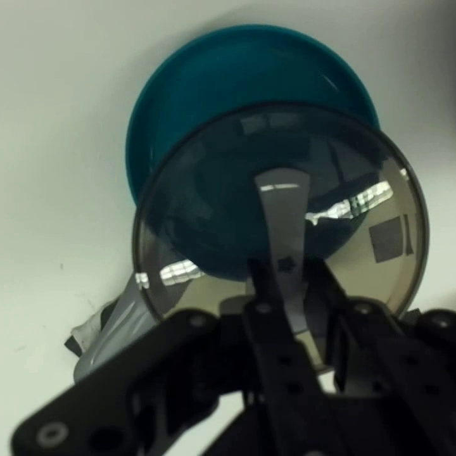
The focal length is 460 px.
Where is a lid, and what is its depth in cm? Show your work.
Location: (285, 185)
Edges: (140, 200), (427, 232)
Apparent span = sqrt((427 - 140)^2 + (232 - 200)^2) = 289 px
True span ≈ 10.8 cm
Distance from the camera = focal length * true span / apparent span = 460 * 10.8 / 289 = 17.2 cm
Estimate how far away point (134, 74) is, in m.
0.23
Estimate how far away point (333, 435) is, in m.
0.07
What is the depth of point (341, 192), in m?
0.17
